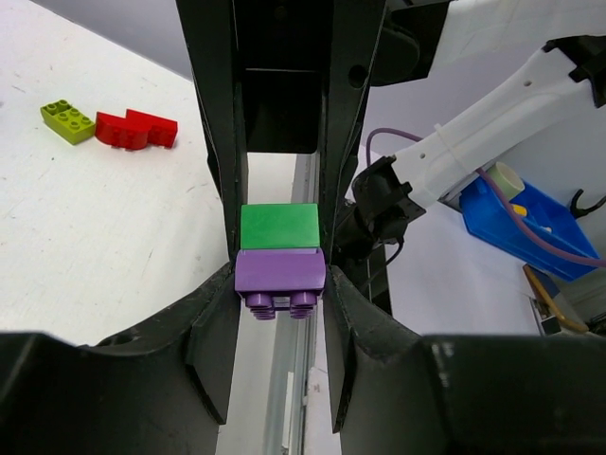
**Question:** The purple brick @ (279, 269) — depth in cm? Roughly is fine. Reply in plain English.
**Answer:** It's roughly 13 centimetres from the lens.

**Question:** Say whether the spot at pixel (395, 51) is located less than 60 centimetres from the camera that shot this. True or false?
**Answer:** True.

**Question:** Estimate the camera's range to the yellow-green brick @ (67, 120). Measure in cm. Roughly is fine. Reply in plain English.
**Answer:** Roughly 42 centimetres from the viewpoint.

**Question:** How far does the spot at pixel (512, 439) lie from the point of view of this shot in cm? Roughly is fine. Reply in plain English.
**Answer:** The camera is 3 centimetres from the spot at pixel (512, 439).

